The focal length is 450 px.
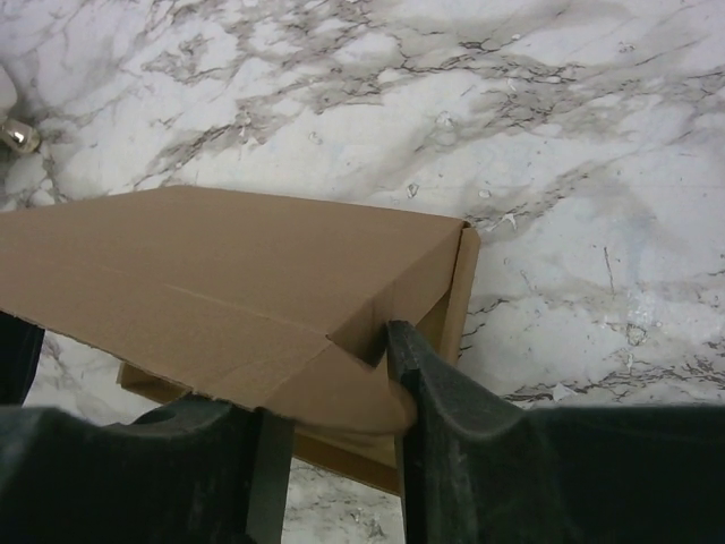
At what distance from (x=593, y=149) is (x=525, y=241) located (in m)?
0.06

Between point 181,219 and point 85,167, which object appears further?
point 85,167

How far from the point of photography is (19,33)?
0.46 metres

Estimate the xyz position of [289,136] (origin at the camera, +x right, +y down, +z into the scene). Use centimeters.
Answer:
(-5.1, -9.3, 30.1)

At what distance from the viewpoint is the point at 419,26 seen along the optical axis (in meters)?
0.28

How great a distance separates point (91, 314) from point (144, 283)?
19 millimetres

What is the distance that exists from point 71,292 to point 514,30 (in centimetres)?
25.6

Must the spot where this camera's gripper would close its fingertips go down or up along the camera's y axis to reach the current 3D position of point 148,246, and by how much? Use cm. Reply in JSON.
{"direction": "up", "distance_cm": 2.9}

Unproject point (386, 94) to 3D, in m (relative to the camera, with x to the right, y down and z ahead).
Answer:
(0.014, -0.112, 0.278)

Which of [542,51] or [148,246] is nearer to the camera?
[148,246]

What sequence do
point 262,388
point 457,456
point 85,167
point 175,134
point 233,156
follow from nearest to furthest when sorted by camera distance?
1. point 457,456
2. point 262,388
3. point 233,156
4. point 175,134
5. point 85,167

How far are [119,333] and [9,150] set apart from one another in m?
0.45

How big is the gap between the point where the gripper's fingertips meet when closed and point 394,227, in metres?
0.07

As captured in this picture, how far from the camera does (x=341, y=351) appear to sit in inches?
4.12

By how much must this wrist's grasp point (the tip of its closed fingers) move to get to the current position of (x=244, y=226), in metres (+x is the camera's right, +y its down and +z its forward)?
(-0.047, -0.039, 0.048)

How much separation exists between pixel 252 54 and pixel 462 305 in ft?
0.81

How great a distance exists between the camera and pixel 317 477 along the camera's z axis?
0.832ft

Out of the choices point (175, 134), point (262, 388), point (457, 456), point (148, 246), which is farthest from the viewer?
point (175, 134)

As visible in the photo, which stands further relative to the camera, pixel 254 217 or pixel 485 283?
pixel 485 283

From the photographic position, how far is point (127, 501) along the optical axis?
0.150 feet

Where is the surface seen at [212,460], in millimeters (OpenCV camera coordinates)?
(-21, 26, 61)

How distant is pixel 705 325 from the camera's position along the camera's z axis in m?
0.20

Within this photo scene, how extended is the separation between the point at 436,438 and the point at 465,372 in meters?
0.17

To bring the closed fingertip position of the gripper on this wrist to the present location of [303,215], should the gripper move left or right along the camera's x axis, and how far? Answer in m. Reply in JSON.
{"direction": "left", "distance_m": 0.023}

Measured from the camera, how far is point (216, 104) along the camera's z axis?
33.2cm

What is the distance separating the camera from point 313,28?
309 millimetres

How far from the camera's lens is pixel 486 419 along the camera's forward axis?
6.9 cm
